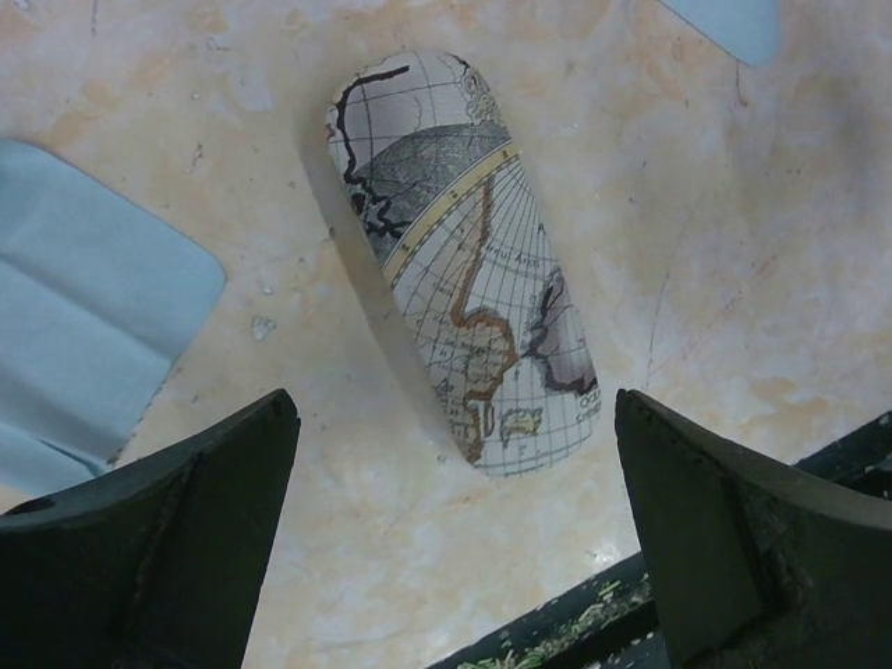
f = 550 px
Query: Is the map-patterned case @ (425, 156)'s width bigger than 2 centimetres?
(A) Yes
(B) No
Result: A
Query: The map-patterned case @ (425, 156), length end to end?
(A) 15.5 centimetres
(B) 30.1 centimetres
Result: A
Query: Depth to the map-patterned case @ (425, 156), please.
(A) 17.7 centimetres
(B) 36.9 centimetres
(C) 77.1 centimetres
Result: A
